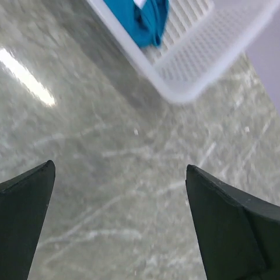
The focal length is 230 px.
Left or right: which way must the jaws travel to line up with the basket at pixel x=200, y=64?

Right

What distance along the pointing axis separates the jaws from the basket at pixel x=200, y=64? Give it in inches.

About 7.9 inches

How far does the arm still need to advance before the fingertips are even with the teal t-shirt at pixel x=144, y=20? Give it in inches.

About 9.7 inches

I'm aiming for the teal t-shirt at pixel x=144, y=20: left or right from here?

Right

